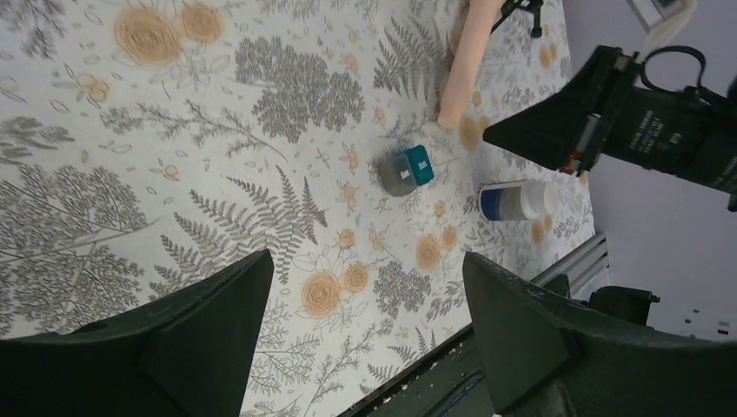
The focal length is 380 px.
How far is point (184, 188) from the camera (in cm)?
26.7
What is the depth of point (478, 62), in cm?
45.6
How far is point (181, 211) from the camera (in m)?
0.265
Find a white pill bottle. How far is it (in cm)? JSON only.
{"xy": [518, 200], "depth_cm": 44.7}
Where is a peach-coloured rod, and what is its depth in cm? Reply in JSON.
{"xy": [464, 56], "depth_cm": 45.0}
